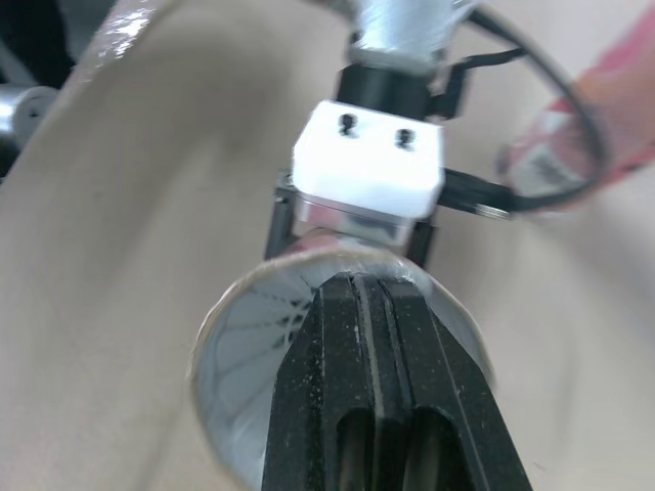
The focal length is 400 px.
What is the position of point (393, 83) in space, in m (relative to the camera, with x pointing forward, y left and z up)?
(0.160, -0.026, 0.065)

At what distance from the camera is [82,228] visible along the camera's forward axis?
0.229m

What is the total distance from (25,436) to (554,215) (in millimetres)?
354

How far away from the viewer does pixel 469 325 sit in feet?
0.358

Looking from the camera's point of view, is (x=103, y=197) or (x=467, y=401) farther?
(x=103, y=197)

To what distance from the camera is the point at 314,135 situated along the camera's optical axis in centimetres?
12.4

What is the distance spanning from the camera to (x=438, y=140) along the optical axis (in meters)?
0.129

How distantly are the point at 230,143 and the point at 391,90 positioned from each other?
13.5cm

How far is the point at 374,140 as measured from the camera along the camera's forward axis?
0.411ft

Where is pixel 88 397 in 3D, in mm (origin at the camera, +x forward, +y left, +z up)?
(205, 124, -78)

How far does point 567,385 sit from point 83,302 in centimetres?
29.9

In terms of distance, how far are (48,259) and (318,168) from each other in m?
0.185

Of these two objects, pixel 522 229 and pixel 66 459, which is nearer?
pixel 66 459

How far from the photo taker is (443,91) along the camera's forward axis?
173 millimetres

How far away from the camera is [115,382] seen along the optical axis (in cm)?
21.0

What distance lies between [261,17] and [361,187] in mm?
240

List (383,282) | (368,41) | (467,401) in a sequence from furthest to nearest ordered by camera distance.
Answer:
1. (368,41)
2. (383,282)
3. (467,401)

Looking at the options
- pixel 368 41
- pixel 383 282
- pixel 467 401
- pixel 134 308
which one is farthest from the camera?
pixel 134 308

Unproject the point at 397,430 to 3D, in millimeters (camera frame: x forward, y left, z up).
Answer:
(58, -10, -27)

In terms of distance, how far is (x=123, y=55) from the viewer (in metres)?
0.267

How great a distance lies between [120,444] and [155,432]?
17 millimetres

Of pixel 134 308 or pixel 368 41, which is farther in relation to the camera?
pixel 134 308

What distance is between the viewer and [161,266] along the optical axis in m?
0.231
